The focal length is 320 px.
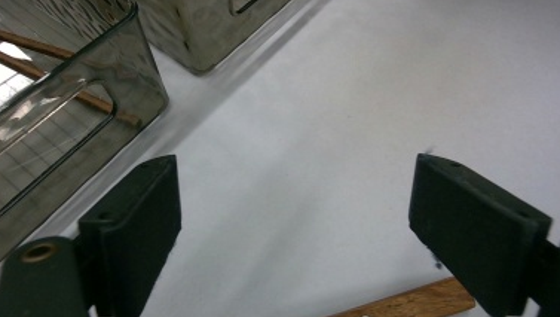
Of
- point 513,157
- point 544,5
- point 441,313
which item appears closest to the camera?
point 441,313

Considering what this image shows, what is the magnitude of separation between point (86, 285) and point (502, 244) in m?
0.09

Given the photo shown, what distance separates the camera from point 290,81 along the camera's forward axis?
230 millimetres

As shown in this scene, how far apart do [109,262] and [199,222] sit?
12.0 centimetres

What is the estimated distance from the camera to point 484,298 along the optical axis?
2.90 inches

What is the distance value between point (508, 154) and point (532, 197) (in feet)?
0.10

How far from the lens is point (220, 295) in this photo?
0.17 metres

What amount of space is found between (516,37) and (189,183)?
0.912 feet

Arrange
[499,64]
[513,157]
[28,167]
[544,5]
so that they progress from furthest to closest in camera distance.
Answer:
[544,5], [499,64], [513,157], [28,167]

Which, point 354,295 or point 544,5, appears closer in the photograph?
point 354,295

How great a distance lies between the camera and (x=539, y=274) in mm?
65

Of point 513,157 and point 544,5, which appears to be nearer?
point 513,157

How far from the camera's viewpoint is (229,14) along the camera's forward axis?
0.20m

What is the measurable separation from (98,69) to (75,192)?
0.08 m

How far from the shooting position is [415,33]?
257 millimetres

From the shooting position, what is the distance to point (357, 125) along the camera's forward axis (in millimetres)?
217

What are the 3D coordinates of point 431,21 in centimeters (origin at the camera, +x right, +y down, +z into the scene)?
(12.4, -11.2, 26.4)

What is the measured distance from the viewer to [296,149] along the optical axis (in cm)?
20.6

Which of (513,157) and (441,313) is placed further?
(513,157)

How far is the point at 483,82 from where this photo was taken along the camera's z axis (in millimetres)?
239

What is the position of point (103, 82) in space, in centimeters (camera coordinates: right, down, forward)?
(-8.6, -3.7, 15.3)

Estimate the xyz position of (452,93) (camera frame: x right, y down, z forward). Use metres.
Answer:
(0.124, -0.047, 0.233)
